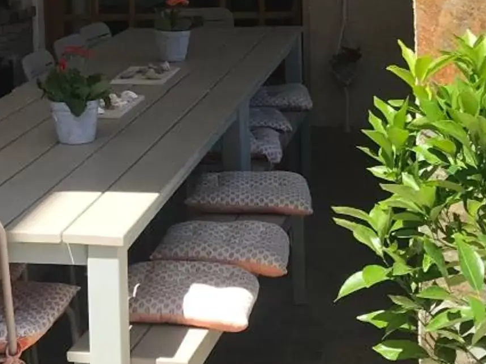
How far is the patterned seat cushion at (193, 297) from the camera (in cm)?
335.4
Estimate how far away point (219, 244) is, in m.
3.738
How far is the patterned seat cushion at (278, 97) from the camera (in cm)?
602.0
